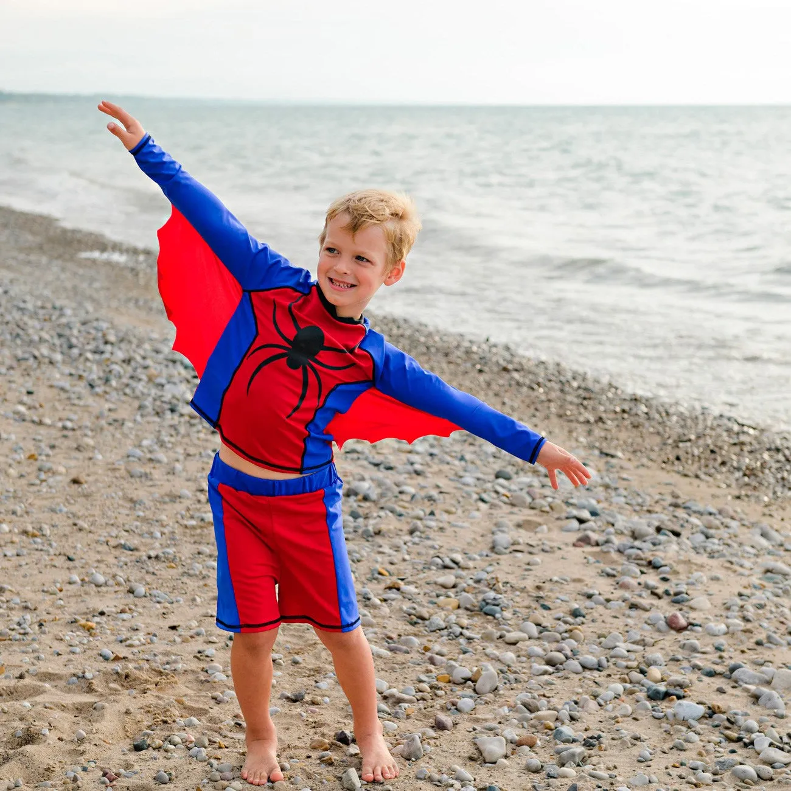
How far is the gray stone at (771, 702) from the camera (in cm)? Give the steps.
Edge pixels: (757, 703), (784, 703)
Real size: about 12.2 cm
Size in pixels = 784 - 757 = 27 px
Focal length: about 900 px
Depth = focal length * real size / size in pixels = 900 * 12.2 / 27 = 406.7 cm
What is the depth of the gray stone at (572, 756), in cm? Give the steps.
Edge pixels: (557, 756), (586, 755)
Real size: about 11.9 cm
Size in pixels = sqrt((586 - 557)^2 + (756 - 755)^2) = 29 px
Depth = focal length * real size / size in pixels = 900 * 11.9 / 29 = 369.3 cm
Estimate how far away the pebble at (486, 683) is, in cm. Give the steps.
Edge pixels: (486, 670), (486, 694)
Real size: about 11.3 cm
Size in pixels = 694 - 670 = 24 px
Depth = focal length * real size / size in pixels = 900 * 11.3 / 24 = 423.8 cm
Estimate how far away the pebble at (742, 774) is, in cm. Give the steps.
Edge pixels: (730, 771), (757, 774)
Real size: about 10.7 cm
Size in pixels = sqrt((757 - 730)^2 + (774 - 771)^2) = 27 px
Depth = focal length * real size / size in pixels = 900 * 10.7 / 27 = 356.7 cm
